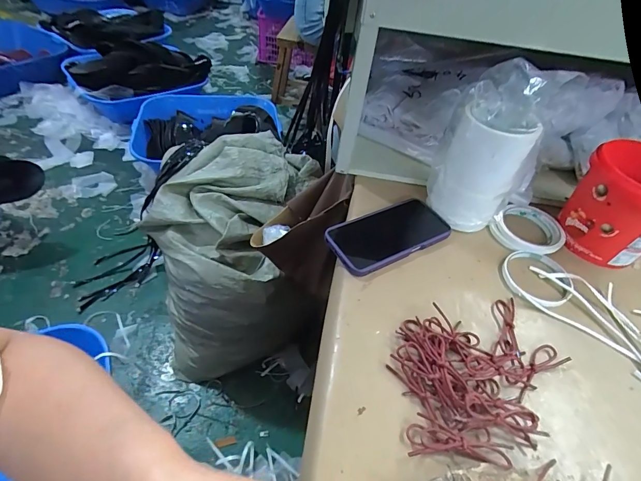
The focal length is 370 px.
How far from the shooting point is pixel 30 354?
9.64 inches

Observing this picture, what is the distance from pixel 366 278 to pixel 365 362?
10.3 centimetres

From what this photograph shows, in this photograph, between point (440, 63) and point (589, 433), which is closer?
point (589, 433)

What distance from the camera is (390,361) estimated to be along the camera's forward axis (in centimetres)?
37.1

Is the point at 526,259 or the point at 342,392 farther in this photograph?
the point at 526,259

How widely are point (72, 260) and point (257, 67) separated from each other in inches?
54.09

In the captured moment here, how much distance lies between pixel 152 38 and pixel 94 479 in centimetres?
169.0

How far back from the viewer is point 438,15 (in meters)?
0.44

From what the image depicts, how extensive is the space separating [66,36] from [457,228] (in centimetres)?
153.9

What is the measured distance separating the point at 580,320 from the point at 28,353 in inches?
20.36

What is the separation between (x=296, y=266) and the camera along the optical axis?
2.456 feet

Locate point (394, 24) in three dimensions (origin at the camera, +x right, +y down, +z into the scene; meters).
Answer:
(0.084, -0.247, 0.426)

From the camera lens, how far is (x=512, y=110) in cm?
44.6

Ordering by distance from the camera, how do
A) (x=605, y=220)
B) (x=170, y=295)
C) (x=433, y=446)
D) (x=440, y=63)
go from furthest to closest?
1. (x=170, y=295)
2. (x=440, y=63)
3. (x=605, y=220)
4. (x=433, y=446)

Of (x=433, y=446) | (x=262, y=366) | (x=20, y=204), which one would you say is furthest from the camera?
(x=20, y=204)

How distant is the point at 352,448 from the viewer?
0.32 m

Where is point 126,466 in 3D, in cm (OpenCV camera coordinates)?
(-8.9, 10.3, 17.1)

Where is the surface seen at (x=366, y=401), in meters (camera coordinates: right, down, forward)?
(0.042, 0.149, 0.345)

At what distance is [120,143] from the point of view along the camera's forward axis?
1.44 meters

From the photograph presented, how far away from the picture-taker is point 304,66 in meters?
1.99

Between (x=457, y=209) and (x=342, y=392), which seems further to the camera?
(x=457, y=209)

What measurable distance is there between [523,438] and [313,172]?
773mm

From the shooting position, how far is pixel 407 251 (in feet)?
1.54
